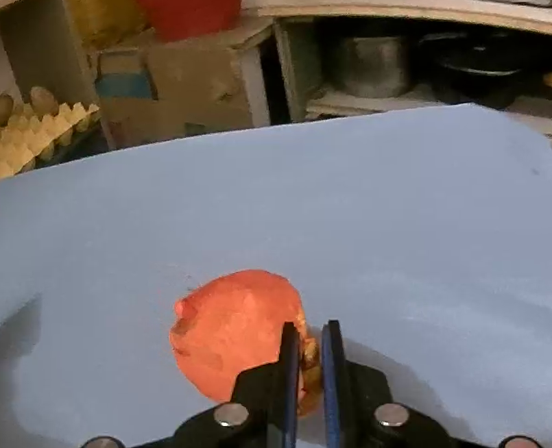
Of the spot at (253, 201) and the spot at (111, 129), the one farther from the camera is the spot at (111, 129).
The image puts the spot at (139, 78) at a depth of 68cm.
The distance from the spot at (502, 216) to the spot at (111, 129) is 75cm.
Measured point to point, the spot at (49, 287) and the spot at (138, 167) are 15cm apart.
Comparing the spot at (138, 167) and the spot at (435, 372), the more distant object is the spot at (138, 167).
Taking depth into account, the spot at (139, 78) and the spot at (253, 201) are 49cm apart.
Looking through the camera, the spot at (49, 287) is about 28cm away.
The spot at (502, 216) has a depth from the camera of 26cm.
